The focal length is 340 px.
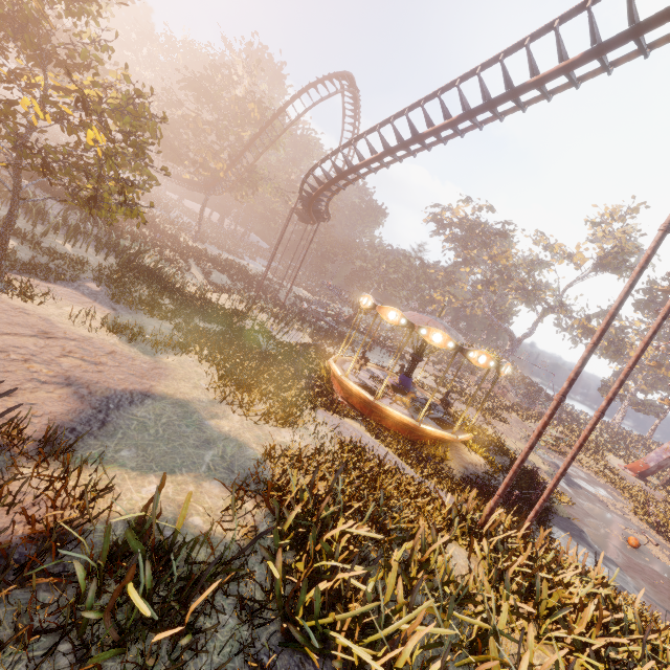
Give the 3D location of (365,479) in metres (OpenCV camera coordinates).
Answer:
(0.72, 3.38, 7.82)

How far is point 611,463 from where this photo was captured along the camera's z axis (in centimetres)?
3597

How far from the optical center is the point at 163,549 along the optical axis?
163 inches

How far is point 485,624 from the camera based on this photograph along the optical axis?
4777 mm

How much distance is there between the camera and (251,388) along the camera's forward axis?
1002 centimetres

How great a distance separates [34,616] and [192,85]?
1743 inches

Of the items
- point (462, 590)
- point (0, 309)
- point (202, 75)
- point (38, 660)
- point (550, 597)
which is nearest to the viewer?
point (38, 660)

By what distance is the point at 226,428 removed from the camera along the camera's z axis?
24.5ft

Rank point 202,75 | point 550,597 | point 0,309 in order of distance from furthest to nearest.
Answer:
1. point 202,75
2. point 0,309
3. point 550,597

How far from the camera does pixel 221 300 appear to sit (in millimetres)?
22281

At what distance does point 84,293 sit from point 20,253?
2.60 m

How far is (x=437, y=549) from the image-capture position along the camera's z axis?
19.1 ft

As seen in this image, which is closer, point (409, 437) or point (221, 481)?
point (221, 481)

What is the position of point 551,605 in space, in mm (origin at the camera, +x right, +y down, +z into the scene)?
(4096, 5128, 6348)

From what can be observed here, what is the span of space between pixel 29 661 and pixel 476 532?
307 inches

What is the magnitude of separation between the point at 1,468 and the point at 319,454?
18.2 ft

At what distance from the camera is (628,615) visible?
22.8ft

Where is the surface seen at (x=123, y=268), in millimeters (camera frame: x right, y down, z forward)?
(-9542, -2992, 15078)

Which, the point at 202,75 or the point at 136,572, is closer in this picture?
the point at 136,572

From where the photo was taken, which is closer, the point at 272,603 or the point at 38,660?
the point at 38,660

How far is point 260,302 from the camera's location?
26.3 meters

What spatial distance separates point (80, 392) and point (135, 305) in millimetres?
5936

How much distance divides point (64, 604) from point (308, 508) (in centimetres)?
341
